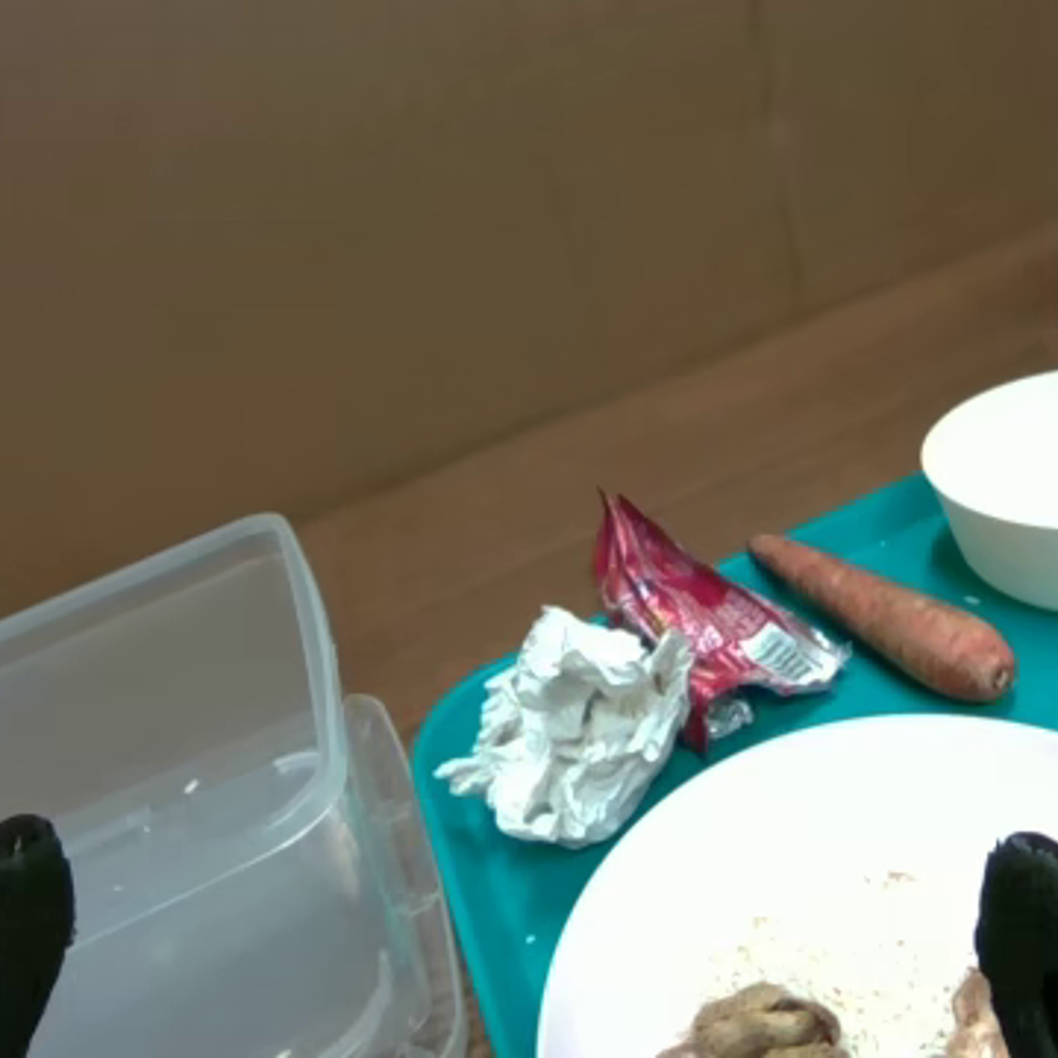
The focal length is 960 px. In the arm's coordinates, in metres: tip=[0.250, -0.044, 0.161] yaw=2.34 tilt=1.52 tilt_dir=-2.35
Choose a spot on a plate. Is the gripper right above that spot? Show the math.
Plate: at (889, 794)
Spot straight below the gripper: below the image
Offset right in the image ~ 0.065 m
Offset up in the image ~ 0.143 m
Image right, in the arm's axes = (cos(yaw), sin(yaw)) = (cos(2.34), sin(2.34)) = (-0.696, 0.718)
Image up, in the arm's axes = (-sin(yaw), cos(yaw)) = (-0.718, -0.696)
Move = offset right * image right + offset up * image up = 0.065 * (-0.696, 0.718) + 0.143 * (-0.718, -0.696) = (-0.148, -0.053) m
Goal = tip + move = (0.250, -0.044) + (-0.148, -0.053) = (0.102, -0.097) m
Length of the move = sqrt((-0.148)**2 + (-0.053)**2) = 0.157 m
Lined up (within 0.02 m)? 0.157 >= 0.02, so no
